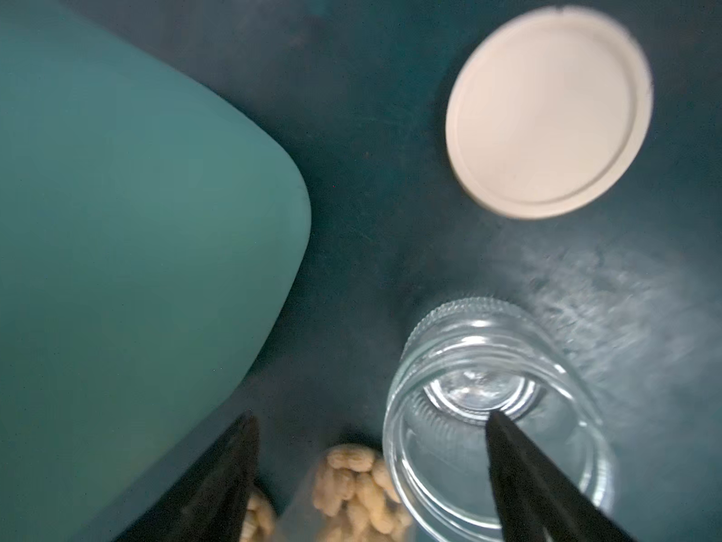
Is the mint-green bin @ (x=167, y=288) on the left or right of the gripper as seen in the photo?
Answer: left
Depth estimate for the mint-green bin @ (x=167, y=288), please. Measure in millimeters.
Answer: 91
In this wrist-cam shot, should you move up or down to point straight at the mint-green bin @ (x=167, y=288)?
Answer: up
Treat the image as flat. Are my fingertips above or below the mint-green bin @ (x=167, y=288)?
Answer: below
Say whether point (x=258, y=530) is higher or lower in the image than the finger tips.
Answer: lower
